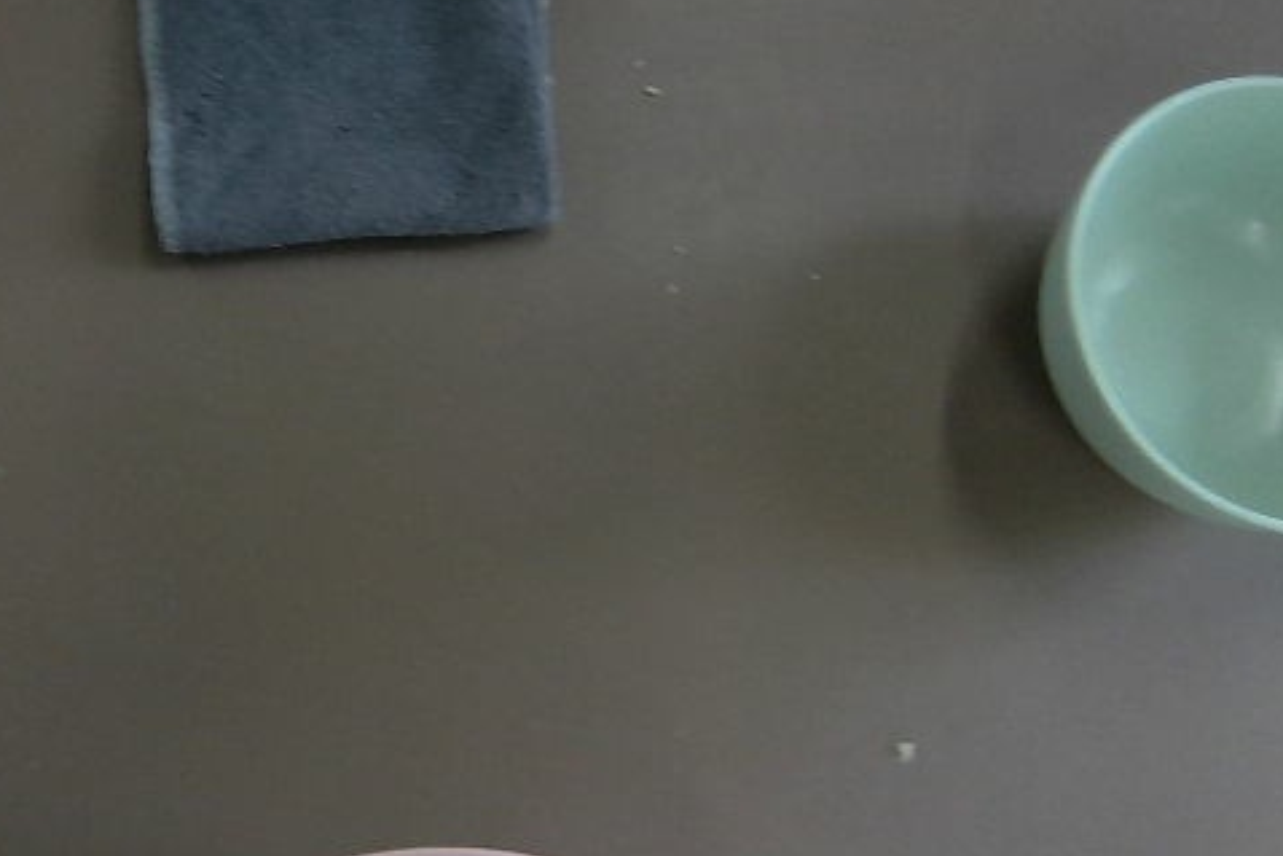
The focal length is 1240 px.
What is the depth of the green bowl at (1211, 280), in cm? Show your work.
Real span ≈ 12.4 cm
Opposite edges: (1210, 84), (1210, 516)
Span in pixels = 516 − 84 = 432 px
Depth = focal length × real span ÷ span in pixels = 1240 × 12.4 ÷ 432 = 35.6 cm
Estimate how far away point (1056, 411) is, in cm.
39.3
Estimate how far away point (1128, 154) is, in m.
0.355
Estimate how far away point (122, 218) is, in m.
0.383
